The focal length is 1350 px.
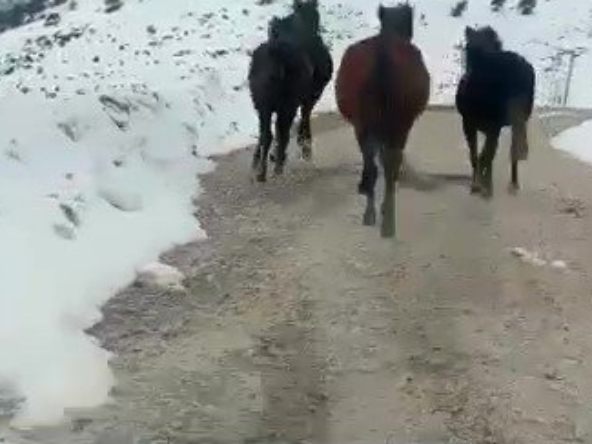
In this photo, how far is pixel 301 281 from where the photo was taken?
8.14m

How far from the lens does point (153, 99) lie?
55.1ft

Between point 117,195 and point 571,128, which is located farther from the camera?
point 571,128

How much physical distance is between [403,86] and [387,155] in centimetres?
53

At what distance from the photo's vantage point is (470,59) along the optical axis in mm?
11613

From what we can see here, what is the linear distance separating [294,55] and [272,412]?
7.33 m

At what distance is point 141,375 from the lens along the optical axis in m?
6.26

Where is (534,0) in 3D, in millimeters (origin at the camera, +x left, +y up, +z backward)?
(-5511, 5111, -31178)

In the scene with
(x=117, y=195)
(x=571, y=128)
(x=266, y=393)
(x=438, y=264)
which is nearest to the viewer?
(x=266, y=393)

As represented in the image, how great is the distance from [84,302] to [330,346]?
1.54 m

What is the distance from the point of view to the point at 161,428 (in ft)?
17.8

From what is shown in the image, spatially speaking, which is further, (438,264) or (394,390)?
(438,264)

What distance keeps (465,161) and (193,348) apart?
7629mm

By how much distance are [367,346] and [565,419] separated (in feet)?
4.27

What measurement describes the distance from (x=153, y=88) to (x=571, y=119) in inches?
288

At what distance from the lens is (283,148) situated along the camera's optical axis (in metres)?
12.8

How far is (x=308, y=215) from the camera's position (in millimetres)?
10400

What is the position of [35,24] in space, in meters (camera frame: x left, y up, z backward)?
(2.90, 2.20, -15.02)

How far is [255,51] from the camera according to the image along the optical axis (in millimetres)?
12969

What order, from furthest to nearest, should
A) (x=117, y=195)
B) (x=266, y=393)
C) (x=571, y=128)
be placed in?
(x=571, y=128)
(x=117, y=195)
(x=266, y=393)

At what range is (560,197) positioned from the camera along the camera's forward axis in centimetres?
1167

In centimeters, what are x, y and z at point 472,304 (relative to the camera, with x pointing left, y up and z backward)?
(-100, -47, -759)

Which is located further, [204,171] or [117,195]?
[204,171]
